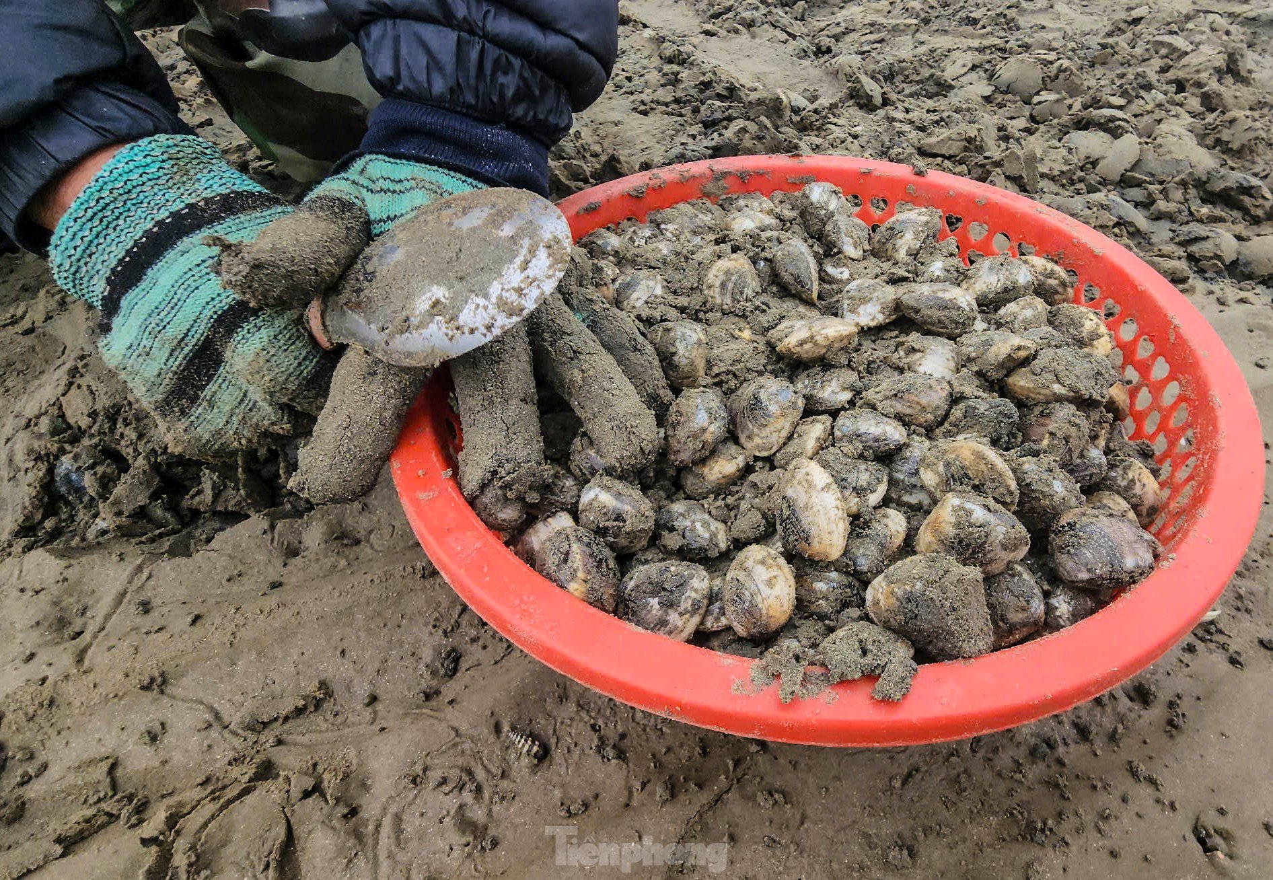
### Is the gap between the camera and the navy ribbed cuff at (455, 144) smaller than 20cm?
no

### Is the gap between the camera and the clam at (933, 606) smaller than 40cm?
yes

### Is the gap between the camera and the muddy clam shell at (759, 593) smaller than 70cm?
yes

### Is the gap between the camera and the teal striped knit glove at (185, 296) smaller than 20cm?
no

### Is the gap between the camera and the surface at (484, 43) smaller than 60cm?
yes

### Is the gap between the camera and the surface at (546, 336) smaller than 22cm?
no

